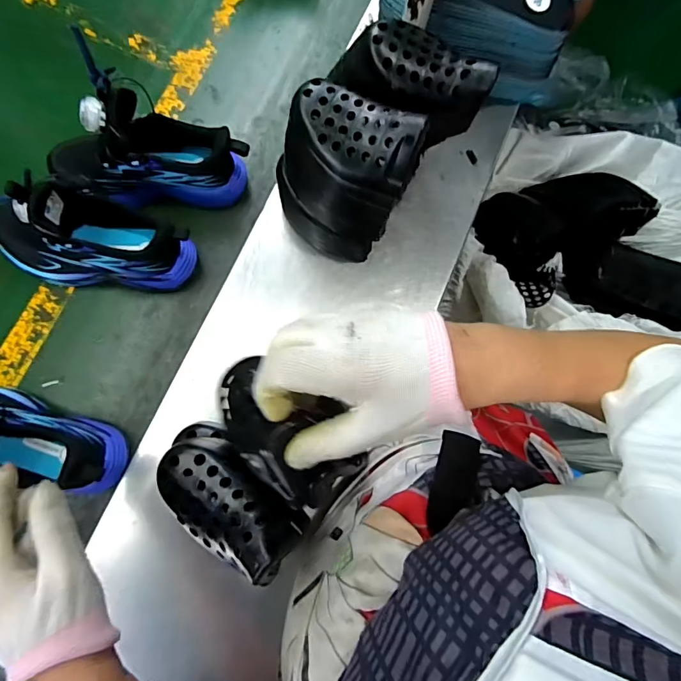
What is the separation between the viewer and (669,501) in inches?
7.80

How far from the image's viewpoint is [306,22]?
62.6cm

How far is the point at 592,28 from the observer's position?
50.14 inches

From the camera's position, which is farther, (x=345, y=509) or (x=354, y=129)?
(x=345, y=509)

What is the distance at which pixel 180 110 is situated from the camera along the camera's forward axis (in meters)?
0.572

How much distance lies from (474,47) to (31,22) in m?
0.574

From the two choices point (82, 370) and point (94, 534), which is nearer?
point (94, 534)

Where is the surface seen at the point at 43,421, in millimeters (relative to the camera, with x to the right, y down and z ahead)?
(-282, 77, 418)

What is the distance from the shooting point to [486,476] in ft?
1.192

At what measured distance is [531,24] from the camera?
47.4 cm

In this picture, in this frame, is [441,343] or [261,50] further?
[261,50]

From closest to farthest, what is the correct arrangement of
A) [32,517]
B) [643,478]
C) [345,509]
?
1. [643,478]
2. [32,517]
3. [345,509]

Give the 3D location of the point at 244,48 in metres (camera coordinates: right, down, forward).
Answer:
(-0.132, -0.401, 0.605)

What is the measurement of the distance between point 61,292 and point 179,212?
16.3 cm

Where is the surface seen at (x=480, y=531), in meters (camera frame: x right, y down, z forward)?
(0.075, 0.103, 0.238)

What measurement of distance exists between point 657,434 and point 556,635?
11.9cm

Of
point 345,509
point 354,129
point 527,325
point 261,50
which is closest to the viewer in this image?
point 354,129

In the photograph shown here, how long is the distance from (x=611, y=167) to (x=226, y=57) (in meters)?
0.695

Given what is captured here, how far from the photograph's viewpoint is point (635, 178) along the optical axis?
855mm

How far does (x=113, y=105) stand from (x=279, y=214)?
7.62 inches

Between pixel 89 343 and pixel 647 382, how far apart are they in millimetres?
540

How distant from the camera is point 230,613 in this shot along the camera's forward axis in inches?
17.62

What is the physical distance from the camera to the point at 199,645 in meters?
0.431
